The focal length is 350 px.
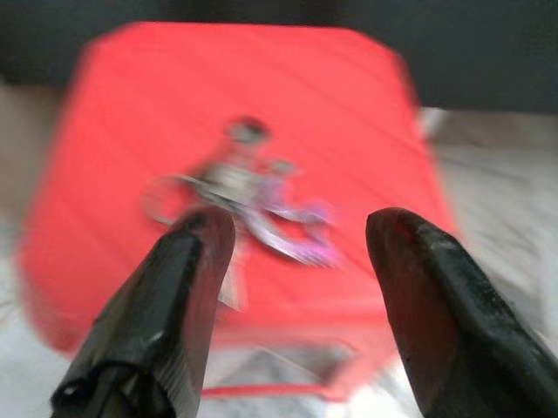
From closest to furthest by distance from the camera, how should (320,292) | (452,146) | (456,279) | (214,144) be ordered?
(456,279)
(320,292)
(214,144)
(452,146)

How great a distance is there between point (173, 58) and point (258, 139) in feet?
0.354

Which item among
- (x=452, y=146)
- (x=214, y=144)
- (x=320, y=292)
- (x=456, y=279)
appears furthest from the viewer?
(x=452, y=146)

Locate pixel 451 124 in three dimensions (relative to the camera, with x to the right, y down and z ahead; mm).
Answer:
(425, -190, 844)

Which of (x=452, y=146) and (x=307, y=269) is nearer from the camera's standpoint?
(x=307, y=269)

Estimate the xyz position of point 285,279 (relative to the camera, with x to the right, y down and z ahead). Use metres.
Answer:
(0.005, 0.039, 0.180)

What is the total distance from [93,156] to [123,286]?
0.599ft

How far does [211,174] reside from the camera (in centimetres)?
20.2

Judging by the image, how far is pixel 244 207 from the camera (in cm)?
19.2

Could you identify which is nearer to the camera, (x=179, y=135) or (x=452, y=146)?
(x=179, y=135)

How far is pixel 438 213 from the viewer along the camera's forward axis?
0.217 meters

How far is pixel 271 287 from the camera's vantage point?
0.584 ft

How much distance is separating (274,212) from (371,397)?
393mm

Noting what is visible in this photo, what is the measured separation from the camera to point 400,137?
247mm

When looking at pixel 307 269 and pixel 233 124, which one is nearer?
pixel 307 269

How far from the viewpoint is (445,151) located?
32.00 inches

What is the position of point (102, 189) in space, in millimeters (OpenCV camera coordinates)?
(-101, -8, 205)

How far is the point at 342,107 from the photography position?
0.837 feet

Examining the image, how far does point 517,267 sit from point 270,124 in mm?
681

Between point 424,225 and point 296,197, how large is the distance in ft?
0.425

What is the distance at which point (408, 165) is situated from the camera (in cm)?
23.3

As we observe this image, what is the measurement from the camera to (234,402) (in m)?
0.533

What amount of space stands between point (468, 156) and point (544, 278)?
0.299 meters
